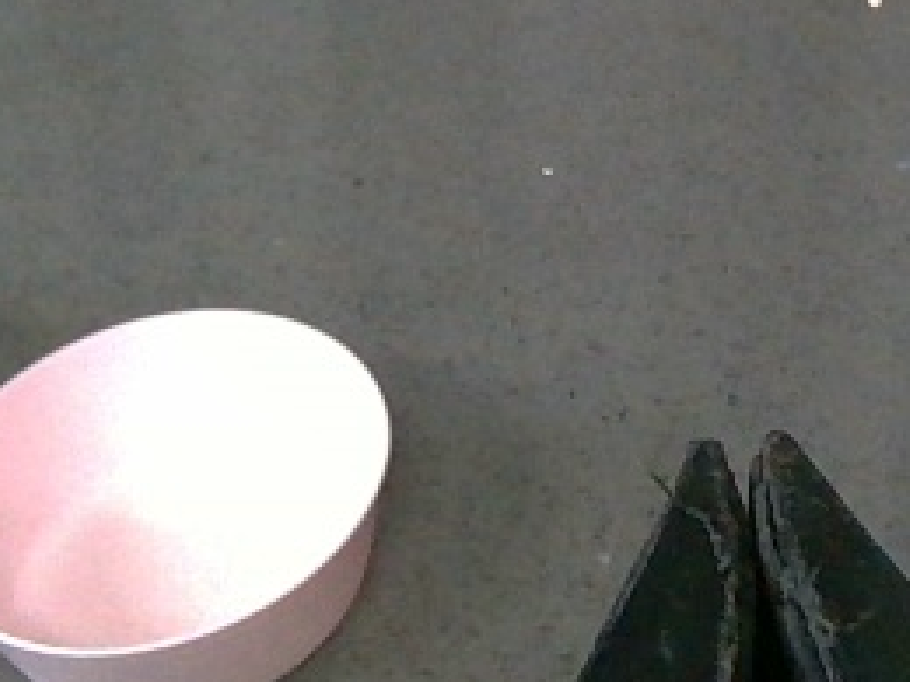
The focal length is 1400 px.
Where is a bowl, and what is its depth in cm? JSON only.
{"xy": [152, 512], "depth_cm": 40.6}
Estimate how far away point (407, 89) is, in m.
0.622
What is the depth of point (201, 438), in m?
0.421
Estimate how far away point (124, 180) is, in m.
0.559
